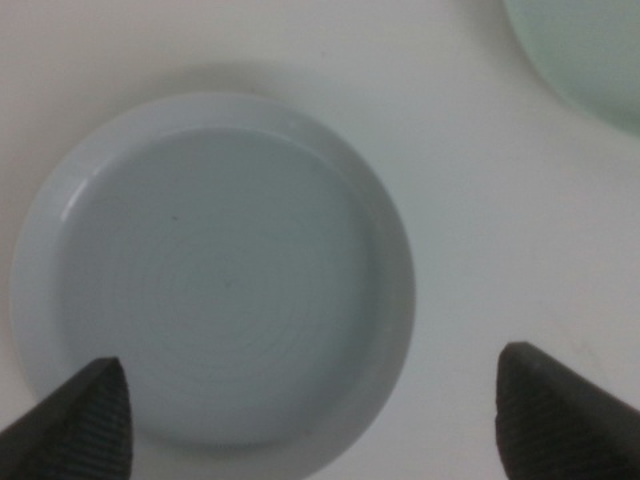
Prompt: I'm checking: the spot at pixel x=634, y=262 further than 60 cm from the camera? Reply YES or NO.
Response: NO

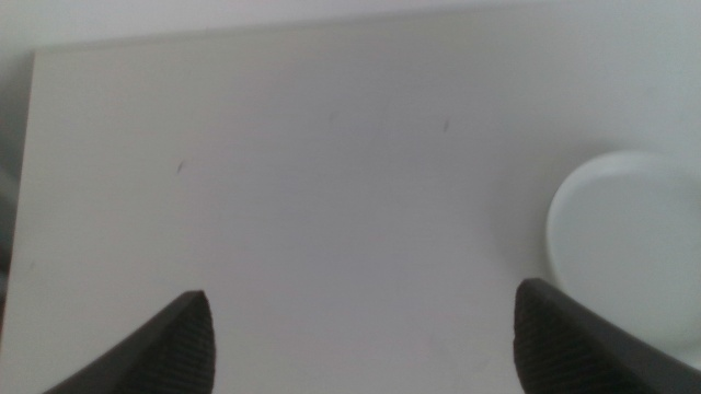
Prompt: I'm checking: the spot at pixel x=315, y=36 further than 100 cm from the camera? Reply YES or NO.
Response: NO

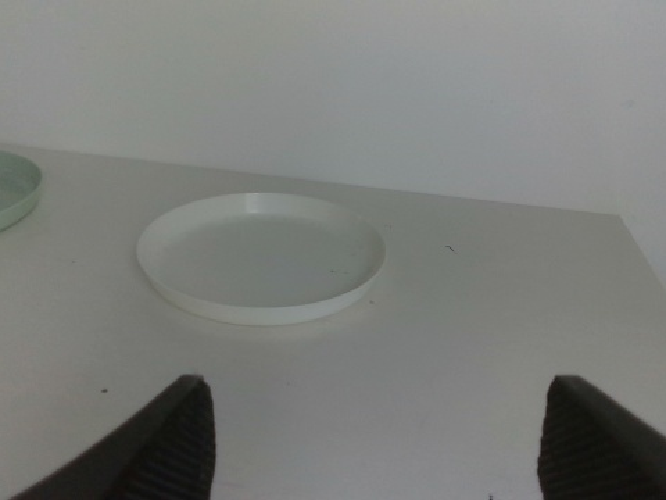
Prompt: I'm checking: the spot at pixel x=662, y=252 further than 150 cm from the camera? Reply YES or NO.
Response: NO

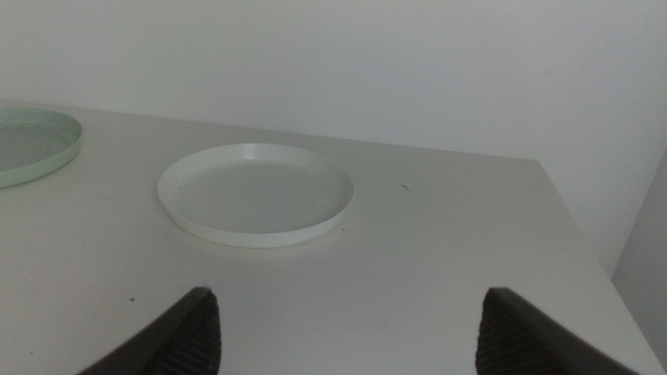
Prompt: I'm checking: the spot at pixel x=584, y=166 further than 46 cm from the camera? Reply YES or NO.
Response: YES

